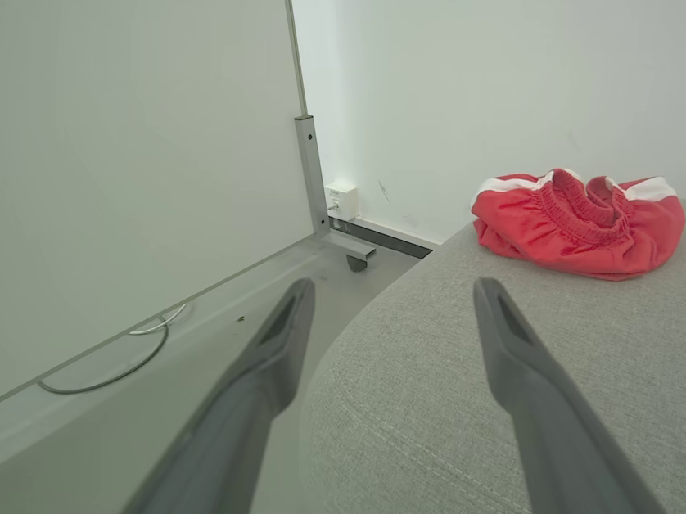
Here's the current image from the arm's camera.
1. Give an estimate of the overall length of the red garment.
185 mm
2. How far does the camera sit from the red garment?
361 mm
